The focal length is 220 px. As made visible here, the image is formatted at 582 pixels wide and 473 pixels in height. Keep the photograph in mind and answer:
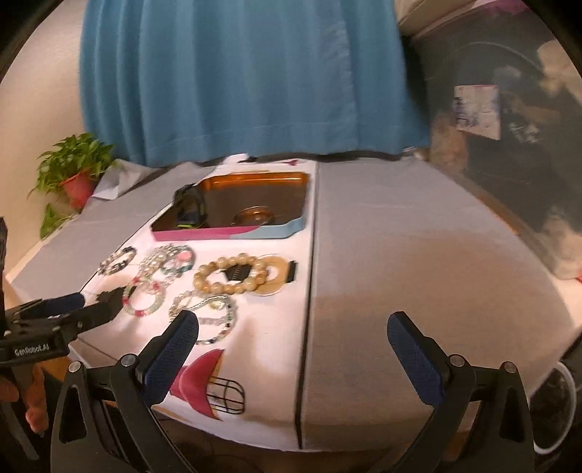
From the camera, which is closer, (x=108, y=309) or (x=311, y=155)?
(x=108, y=309)

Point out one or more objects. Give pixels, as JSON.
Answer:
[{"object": "clear bracelet", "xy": [204, 317]}]

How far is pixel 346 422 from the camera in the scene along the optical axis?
4.24 inches

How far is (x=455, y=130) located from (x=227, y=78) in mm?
676

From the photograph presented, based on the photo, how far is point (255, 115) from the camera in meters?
0.55

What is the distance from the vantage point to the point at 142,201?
0.50 m

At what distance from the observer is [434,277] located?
0.654 feet

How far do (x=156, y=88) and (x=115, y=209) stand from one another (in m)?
0.45

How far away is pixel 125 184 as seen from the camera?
60.9 centimetres

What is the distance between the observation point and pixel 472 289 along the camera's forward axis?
0.18 meters

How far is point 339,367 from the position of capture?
0.458 ft

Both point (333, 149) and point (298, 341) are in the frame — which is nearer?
point (298, 341)

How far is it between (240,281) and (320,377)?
0.416 ft

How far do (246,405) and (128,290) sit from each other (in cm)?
20.1

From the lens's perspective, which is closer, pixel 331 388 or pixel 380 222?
pixel 331 388

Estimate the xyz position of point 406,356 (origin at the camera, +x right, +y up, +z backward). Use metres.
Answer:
(0.048, -0.045, -0.077)

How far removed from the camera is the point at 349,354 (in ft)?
0.48

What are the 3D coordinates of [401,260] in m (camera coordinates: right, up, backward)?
(0.122, -0.014, -0.228)
